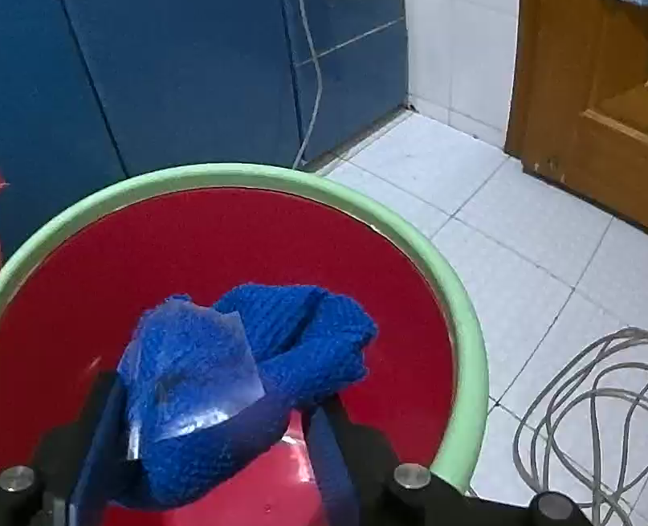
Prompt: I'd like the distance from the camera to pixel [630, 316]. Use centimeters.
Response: 80.3 centimeters or so.

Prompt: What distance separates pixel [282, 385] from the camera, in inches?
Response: It's roughly 4.0 inches from the lens.

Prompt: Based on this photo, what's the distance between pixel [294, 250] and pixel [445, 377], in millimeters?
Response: 128 millimeters

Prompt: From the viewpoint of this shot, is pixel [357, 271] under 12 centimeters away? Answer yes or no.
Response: no

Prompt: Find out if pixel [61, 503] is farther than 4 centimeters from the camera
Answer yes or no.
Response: yes

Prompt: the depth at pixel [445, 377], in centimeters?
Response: The camera is 19.5 centimeters from pixel [445, 377].

